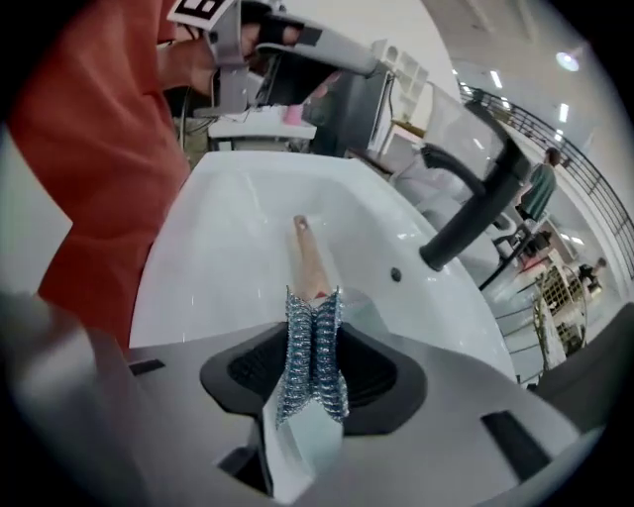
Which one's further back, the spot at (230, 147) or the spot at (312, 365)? spot at (230, 147)
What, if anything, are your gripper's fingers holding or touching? They appear to be holding an object with a light brown, wooden-looking handle that has a hole near its end.
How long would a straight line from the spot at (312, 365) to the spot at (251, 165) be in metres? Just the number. 0.313
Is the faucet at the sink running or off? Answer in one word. Off
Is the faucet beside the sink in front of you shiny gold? No, the faucet is black.
